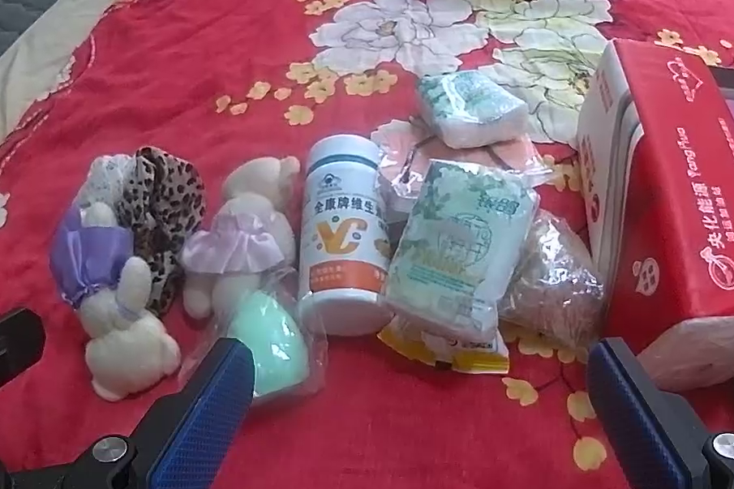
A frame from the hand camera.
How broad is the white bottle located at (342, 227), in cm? 4 centimeters.
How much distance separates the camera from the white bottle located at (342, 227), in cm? 25 centimeters.
